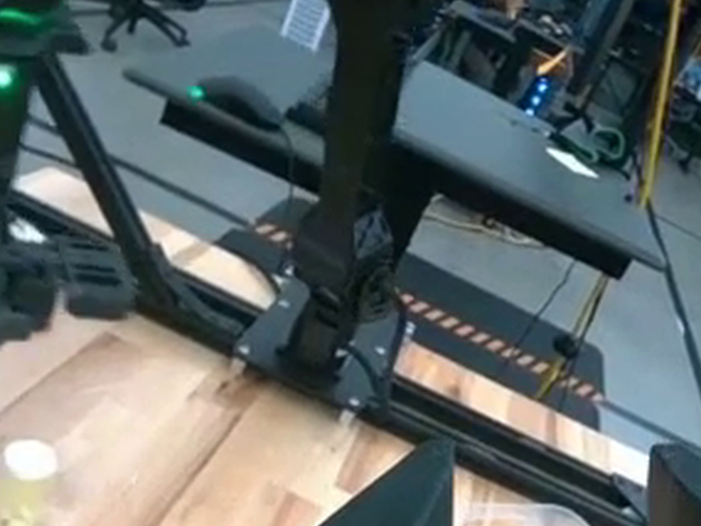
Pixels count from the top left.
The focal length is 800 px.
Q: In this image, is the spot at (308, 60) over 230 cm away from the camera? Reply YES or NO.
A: NO
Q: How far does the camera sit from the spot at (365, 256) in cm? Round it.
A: 67 cm
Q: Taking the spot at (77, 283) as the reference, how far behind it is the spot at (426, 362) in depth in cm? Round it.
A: 43 cm
